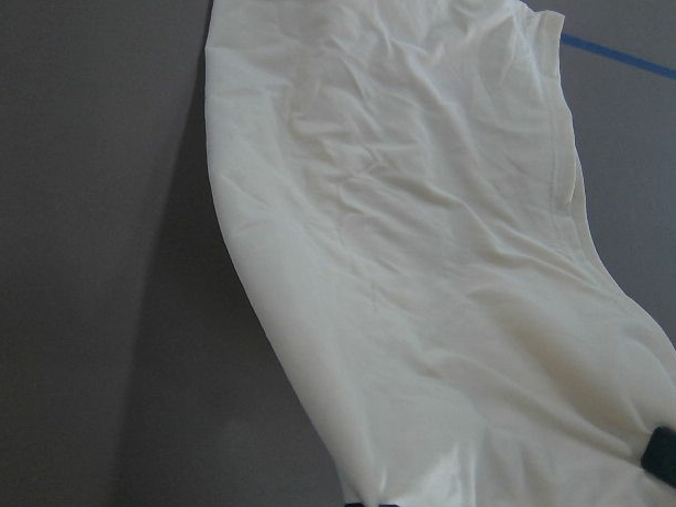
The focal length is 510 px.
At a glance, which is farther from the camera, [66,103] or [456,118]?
[456,118]

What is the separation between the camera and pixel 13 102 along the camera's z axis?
28.0cm

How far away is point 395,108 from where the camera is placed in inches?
14.31

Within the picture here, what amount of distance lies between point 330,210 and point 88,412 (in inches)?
7.15

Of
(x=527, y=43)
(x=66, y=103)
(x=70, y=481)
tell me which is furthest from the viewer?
(x=527, y=43)

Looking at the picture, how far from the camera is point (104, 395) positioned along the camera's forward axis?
27.6 centimetres

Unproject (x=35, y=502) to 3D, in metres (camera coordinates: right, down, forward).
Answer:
(-0.154, 0.127, 0.257)

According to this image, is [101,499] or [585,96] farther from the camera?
[585,96]

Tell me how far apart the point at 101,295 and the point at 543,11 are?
1.363 ft

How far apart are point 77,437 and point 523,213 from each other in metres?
0.329

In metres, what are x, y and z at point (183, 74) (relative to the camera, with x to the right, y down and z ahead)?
(-0.096, -0.111, 0.317)

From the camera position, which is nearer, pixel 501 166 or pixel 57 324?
pixel 57 324

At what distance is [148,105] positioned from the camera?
30.7cm

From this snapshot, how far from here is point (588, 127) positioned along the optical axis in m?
0.446

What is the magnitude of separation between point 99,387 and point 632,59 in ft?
1.713

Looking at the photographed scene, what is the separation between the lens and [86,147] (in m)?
0.291

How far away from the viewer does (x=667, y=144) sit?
0.482m

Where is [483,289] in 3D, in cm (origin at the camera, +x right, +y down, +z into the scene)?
(10.0, 2.5, 35.2)

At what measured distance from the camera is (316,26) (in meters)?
0.350

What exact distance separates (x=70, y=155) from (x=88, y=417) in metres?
0.144

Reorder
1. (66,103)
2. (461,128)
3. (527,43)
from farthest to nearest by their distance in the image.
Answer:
1. (527,43)
2. (461,128)
3. (66,103)

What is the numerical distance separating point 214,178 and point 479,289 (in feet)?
0.624

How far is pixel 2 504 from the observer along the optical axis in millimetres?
252
